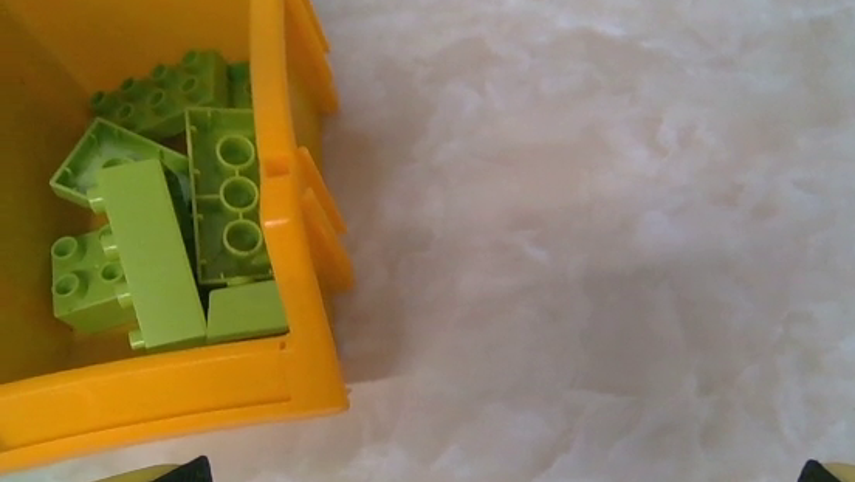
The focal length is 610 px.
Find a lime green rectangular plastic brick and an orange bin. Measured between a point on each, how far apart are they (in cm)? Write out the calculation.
Lime green rectangular plastic brick: at (132, 196), depth: about 19.6 cm
Orange bin: at (109, 3), depth: about 23.4 cm
Gap in the image plane: about 8.5 cm
Depth gap = 23.4 - 19.6 = 3.8 cm
Total distance = sqrt(gap in the image plane^2 + depth gap^2) = sqrt(8.5^2 + 3.8^2) = 9.3 cm
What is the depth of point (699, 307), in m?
0.223
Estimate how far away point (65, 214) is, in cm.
24.4
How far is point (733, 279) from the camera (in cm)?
22.7
